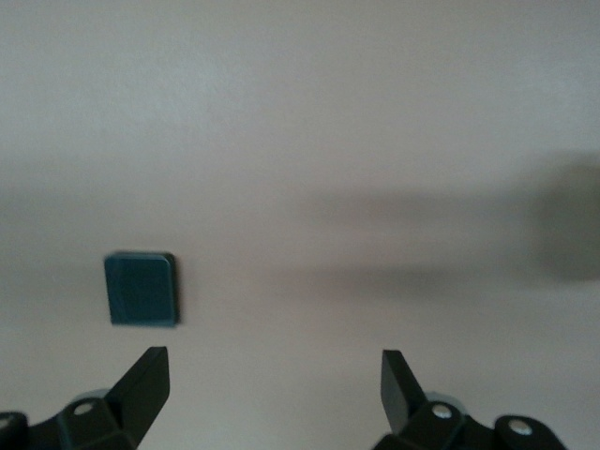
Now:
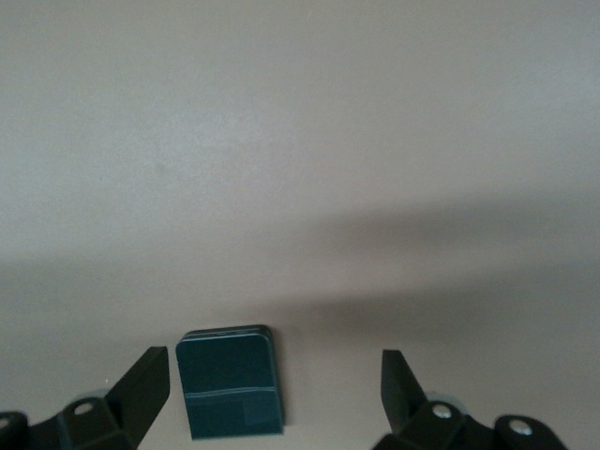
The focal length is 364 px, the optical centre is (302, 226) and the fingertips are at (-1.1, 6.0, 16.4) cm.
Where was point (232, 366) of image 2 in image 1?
[143, 278]
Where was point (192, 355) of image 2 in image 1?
[115, 268]
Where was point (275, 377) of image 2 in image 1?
[171, 290]
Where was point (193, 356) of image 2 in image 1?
[116, 268]
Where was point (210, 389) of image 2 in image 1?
[126, 292]
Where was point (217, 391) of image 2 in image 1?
[131, 294]
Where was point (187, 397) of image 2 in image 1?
[110, 295]
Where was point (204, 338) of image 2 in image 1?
[125, 258]
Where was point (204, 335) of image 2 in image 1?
[126, 255]
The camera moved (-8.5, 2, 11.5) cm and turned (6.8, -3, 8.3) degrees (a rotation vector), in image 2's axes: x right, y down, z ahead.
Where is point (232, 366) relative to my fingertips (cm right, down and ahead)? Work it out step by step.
Match in image 1: (143, 278)
Lens distortion: small
Without the rotation = (143, 278) rotated by (-6.8, 3, -8.3) degrees = (173, 343)
Disparity in x = 173 − 232 = -59 px
Pixels from centre = 173 − 302 = -129 px
Depth = (focal length × move right − pixels from centre × move ahead) ÷ disparity = (364 × (-8.5) − (-129) × 11.5) ÷ (-59) = (-3094 − (-1483.5)) ÷ (-59) = -1610.5 ÷ (-59) = 27.3 cm
Right of the camera = (x − centre x) × depth ÷ focal length = (232 − 302) × 27.3 ÷ 364 = -5.2 cm
Down from the camera = (y − centre y) × depth ÷ focal length = (366 − 226) × 27.3 ÷ 364 = 10.5 cm
From the fingertips = (right, down, depth) − fingertips = (-5.2, 10.5, 27.3) − (-1.1, 6.0, 16.4) = (-4.1, 4.5, 10.9) cm
If I closed now, would that point be between the fingertips? no
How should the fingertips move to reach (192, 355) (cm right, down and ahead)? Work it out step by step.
Match in image 1: (115, 268)
Lens distortion: small
Without the rotation = (115, 268) rotated by (-6.8, 3, -8.3) degrees = (145, 336)
Disparity in x = 145 − 192 = -47 px
Pixels from centre = 145 − 302 = -157 px
Depth = (focal length × move right − pixels from centre × move ahead) ÷ disparity = (364 × (-8.5) − (-157) × 11.5) ÷ (-47) = (-3094 − (-1805.5)) ÷ (-47) = -1288.5 ÷ (-47) = 27.4 cm
Right of the camera = (x − centre x) × depth ÷ focal length = (192 − 302) × 27.4 ÷ 364 = -8.3 cm
Down from the camera = (y − centre y) × depth ÷ focal length = (355 − 226) × 27.4 ÷ 364 = 9.7 cm
From the fingertips = (right, down, depth) − fingertips = (-8.3, 9.7, 27.4) − (-1.1, 6.0, 16.4) = (-7.2, 3.7, 11.0) cm
If I closed now, would that point be between the fingertips? no
